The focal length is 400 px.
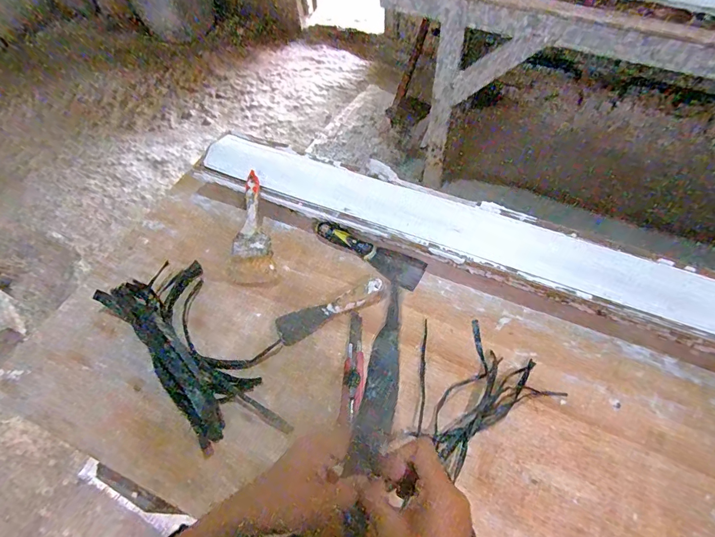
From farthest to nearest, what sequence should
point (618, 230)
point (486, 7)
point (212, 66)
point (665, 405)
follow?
point (212, 66)
point (618, 230)
point (486, 7)
point (665, 405)

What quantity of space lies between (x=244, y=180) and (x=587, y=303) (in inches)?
22.29

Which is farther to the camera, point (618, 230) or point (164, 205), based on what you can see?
point (618, 230)

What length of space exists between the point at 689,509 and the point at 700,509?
14 mm

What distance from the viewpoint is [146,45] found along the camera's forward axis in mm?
2203

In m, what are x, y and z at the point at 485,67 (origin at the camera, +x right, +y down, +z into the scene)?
(0.398, -0.626, 1.236)

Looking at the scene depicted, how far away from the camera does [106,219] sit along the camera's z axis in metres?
1.78

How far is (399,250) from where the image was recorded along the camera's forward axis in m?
0.65

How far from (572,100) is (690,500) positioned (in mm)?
1454

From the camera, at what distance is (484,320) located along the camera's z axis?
0.60 m

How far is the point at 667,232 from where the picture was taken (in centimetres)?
131.0

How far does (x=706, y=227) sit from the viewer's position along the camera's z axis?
1.21 m

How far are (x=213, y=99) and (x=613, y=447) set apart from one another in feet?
7.34

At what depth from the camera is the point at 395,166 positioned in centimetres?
191.8

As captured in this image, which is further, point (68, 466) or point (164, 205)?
point (68, 466)

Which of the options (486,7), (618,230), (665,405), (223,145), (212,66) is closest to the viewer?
(665,405)

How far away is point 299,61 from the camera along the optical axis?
7.552 ft

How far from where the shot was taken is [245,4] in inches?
90.53

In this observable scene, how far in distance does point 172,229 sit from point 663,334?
30.55 inches

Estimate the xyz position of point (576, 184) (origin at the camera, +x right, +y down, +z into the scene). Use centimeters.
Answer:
(85.1, -32.6, 154.4)

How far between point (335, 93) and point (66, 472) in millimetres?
1991

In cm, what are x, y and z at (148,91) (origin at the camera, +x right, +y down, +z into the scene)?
(-111.2, -94.3, 211.6)

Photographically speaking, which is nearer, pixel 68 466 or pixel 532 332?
pixel 532 332
